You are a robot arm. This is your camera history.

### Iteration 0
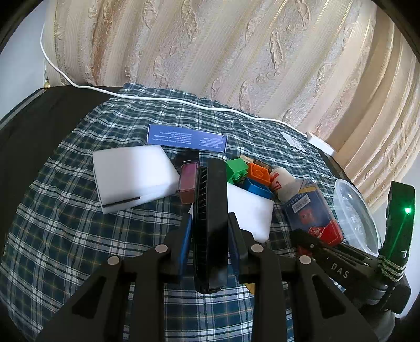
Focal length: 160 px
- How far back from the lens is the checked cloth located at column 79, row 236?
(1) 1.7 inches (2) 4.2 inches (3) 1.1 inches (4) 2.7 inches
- (2) 4.2 inches
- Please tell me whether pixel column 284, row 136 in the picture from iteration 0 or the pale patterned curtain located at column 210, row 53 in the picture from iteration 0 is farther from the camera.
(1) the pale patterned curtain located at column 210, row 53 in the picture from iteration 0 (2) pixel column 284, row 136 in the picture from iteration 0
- (2) pixel column 284, row 136 in the picture from iteration 0

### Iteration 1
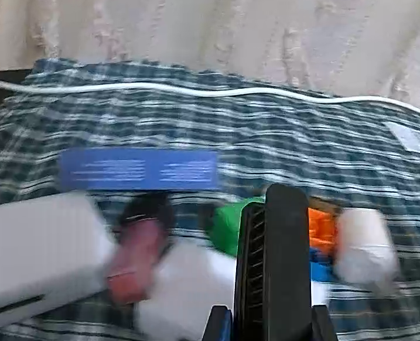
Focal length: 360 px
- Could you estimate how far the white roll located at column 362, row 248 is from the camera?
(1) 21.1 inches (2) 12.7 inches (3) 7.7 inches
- (3) 7.7 inches
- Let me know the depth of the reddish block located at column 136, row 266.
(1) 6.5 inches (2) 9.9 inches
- (1) 6.5 inches
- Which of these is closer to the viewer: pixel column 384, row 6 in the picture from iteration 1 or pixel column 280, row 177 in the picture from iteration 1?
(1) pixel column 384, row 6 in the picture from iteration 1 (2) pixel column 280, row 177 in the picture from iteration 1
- (2) pixel column 280, row 177 in the picture from iteration 1
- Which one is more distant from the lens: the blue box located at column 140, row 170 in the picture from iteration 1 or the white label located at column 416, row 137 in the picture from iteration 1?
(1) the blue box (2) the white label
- (2) the white label

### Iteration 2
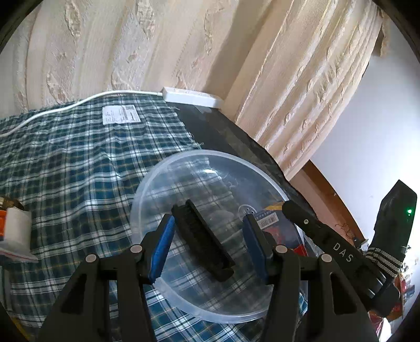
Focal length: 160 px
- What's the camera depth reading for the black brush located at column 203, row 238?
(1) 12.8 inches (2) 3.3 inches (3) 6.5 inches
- (3) 6.5 inches
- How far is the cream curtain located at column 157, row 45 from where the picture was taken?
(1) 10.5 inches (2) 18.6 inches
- (1) 10.5 inches
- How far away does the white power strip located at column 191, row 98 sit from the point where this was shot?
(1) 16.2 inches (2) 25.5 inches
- (1) 16.2 inches

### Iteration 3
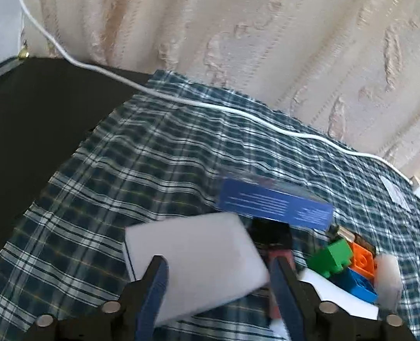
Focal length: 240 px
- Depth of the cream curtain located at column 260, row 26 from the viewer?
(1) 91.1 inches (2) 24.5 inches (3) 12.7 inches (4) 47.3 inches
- (3) 12.7 inches
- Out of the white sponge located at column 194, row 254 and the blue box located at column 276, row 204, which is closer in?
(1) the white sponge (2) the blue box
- (1) the white sponge
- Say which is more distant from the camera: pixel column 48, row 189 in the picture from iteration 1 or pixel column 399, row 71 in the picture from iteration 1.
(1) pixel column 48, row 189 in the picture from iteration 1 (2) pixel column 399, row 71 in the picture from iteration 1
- (2) pixel column 399, row 71 in the picture from iteration 1
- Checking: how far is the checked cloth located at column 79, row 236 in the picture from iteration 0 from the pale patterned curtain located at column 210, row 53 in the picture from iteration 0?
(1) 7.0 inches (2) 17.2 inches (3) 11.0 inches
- (2) 17.2 inches

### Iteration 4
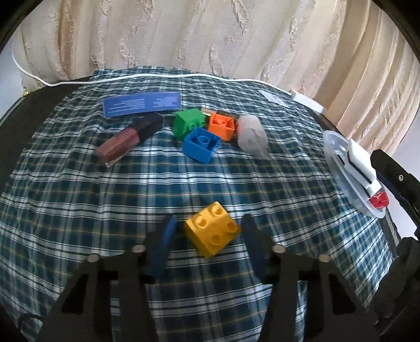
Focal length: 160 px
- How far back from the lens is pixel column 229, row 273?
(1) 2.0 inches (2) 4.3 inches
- (2) 4.3 inches
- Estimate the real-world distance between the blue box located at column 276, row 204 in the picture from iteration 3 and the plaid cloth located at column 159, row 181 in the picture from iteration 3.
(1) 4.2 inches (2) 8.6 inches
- (1) 4.2 inches
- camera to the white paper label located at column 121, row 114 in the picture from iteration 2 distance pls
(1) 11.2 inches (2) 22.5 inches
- (1) 11.2 inches
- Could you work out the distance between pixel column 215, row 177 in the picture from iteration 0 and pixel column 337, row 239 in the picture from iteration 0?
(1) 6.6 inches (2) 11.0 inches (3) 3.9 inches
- (1) 6.6 inches
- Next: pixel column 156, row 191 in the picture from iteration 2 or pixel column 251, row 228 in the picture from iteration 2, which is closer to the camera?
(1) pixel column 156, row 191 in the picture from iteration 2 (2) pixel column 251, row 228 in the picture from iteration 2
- (2) pixel column 251, row 228 in the picture from iteration 2
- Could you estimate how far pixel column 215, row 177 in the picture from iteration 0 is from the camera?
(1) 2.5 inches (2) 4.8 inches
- (2) 4.8 inches
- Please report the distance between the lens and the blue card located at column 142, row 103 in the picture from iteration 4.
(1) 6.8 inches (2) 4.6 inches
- (1) 6.8 inches
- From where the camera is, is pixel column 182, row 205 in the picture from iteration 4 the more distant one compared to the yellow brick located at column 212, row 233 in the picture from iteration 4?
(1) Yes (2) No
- (1) Yes
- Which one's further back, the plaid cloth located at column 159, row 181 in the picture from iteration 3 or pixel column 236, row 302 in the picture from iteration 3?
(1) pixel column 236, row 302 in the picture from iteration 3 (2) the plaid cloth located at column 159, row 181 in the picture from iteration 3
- (2) the plaid cloth located at column 159, row 181 in the picture from iteration 3
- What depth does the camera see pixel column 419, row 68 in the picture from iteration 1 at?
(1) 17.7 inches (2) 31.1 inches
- (1) 17.7 inches
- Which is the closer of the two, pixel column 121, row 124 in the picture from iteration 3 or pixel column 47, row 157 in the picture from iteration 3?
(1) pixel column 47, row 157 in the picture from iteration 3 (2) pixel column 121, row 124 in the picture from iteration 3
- (1) pixel column 47, row 157 in the picture from iteration 3
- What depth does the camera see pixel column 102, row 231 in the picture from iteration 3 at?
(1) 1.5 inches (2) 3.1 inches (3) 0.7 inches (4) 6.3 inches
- (4) 6.3 inches
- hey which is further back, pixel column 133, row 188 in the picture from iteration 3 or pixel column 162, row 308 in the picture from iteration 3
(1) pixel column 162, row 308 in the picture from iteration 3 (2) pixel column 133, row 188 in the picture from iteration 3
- (2) pixel column 133, row 188 in the picture from iteration 3
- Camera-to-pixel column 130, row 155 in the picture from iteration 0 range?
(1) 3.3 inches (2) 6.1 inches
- (2) 6.1 inches
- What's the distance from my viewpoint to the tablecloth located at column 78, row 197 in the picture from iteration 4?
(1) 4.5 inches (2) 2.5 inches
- (1) 4.5 inches
